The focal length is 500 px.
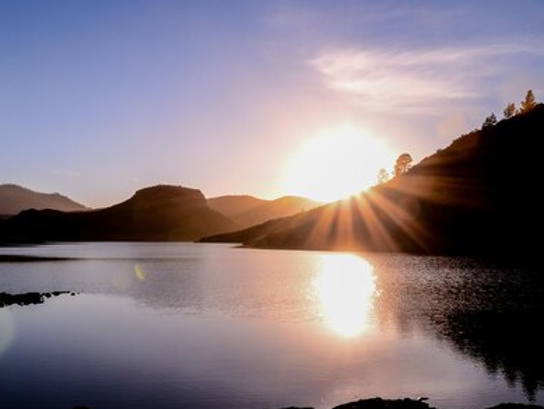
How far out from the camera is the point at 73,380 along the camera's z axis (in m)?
32.1

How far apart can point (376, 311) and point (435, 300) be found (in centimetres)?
1236

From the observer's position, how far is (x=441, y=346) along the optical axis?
43546 millimetres

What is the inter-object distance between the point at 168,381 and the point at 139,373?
10.2 ft

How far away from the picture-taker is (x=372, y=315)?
6070cm

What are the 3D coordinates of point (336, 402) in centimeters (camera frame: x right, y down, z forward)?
(370, 1158, 2903)

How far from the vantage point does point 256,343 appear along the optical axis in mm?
44139

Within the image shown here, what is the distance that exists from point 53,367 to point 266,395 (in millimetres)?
16892

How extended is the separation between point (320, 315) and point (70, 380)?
3520cm

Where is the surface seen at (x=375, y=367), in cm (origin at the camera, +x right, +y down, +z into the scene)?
(757, 1211, 3723)

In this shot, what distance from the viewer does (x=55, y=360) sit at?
37.2 m

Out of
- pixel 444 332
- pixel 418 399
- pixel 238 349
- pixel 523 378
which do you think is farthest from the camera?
pixel 444 332

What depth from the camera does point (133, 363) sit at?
36.5 meters

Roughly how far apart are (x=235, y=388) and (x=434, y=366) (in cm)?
1551

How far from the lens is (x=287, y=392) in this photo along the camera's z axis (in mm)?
30444

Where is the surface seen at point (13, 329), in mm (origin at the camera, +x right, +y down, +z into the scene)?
(-27370, 13308, 49498)

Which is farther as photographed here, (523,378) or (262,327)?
(262,327)

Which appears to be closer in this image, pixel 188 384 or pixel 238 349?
pixel 188 384

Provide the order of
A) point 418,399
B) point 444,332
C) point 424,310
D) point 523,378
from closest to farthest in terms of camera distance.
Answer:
point 418,399
point 523,378
point 444,332
point 424,310

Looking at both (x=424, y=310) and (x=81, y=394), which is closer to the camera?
(x=81, y=394)

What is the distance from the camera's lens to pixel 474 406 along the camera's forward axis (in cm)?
2875

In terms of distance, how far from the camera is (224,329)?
50.7 meters

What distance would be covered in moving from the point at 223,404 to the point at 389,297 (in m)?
52.2
